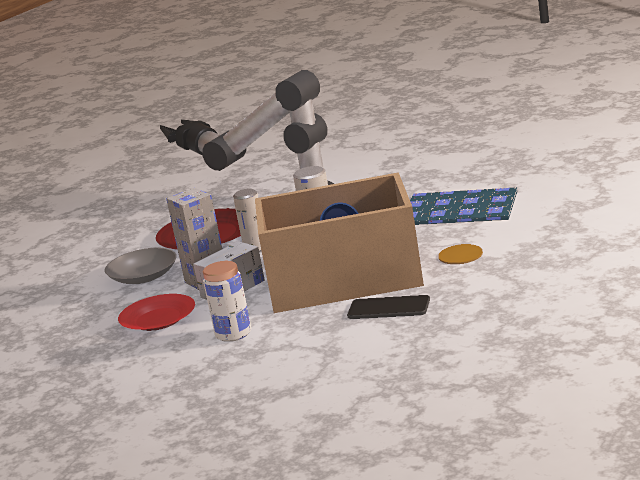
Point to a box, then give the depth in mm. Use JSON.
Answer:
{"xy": [193, 229], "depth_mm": 2816}

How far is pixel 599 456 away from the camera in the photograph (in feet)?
6.755

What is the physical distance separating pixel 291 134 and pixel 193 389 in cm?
86.1

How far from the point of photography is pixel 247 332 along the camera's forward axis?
2.625 metres

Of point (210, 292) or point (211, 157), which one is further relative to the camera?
point (211, 157)

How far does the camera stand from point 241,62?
177.87 inches

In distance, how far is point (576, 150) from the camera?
10.701 ft

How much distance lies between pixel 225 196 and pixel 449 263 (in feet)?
2.553

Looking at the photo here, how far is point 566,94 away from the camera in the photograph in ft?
12.007

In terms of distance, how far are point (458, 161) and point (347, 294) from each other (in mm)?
743

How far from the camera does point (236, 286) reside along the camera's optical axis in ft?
8.479

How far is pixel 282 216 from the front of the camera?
2.832 meters

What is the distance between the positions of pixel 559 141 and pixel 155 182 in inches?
40.52

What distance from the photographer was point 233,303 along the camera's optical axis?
8.492 ft

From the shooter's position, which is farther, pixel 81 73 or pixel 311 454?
pixel 81 73

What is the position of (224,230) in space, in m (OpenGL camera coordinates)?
(-0.218, 0.022, -3.147)

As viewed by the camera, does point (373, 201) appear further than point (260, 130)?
No

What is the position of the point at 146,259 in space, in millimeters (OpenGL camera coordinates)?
(-382, -43, -3036)

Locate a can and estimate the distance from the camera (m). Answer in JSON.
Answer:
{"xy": [247, 216], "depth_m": 2.967}
